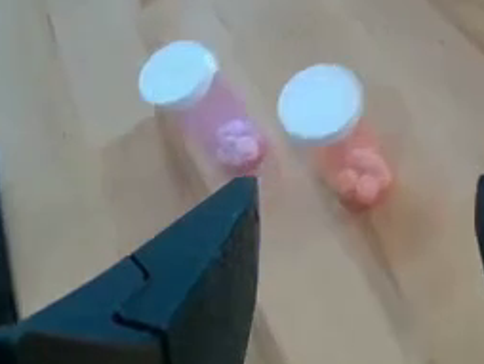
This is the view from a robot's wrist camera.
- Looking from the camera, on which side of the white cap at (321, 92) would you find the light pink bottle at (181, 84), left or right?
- left
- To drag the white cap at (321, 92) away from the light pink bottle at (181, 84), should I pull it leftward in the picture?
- no
